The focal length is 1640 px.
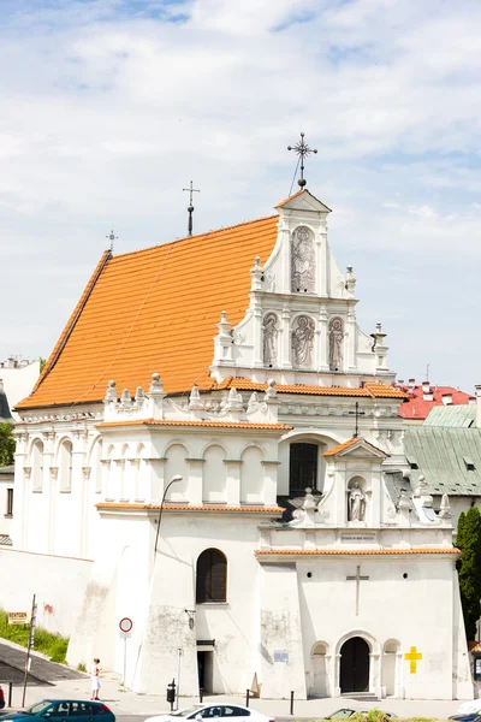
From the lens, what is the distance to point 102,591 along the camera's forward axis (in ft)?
191

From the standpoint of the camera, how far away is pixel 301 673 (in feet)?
182

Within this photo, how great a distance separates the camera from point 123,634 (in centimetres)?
5422

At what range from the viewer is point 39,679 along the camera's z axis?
181ft

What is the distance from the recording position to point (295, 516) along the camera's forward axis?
58.0 metres

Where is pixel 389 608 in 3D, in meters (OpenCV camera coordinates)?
(5.26, 8.75, 57.97)

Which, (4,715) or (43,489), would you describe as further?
(43,489)

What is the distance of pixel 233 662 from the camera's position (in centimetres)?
5594

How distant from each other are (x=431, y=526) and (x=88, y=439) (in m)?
16.1

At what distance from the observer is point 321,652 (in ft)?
187

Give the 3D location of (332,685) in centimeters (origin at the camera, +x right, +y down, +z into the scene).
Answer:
(318, 1121, 5666)

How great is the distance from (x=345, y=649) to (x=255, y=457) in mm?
7423

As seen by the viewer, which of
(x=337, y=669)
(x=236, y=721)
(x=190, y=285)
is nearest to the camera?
(x=236, y=721)

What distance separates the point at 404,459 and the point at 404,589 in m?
6.79

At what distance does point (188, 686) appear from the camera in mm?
54219

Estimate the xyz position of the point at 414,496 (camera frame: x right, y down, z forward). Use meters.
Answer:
(6.48, 5.04, 61.06)

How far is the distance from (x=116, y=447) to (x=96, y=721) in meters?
15.4

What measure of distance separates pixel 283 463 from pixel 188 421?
616 cm

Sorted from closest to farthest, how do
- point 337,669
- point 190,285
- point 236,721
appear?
point 236,721 < point 337,669 < point 190,285

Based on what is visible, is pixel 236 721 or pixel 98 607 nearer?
pixel 236 721

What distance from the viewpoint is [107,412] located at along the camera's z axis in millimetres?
59625

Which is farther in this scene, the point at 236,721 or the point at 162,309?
the point at 162,309

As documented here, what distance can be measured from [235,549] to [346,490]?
195 inches
